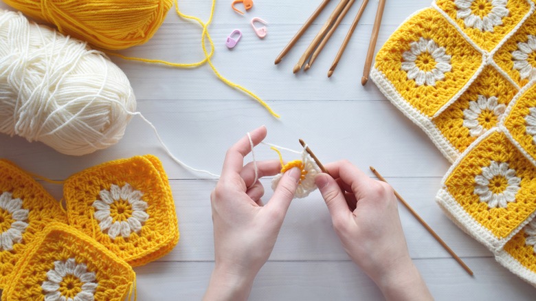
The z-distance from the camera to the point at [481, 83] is 756 mm.
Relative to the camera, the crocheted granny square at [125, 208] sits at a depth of 741 mm.
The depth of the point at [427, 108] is 752 mm.
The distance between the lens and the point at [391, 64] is 758 mm.
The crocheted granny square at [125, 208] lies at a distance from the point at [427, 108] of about 335 mm.
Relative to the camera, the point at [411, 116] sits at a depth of 753 mm.
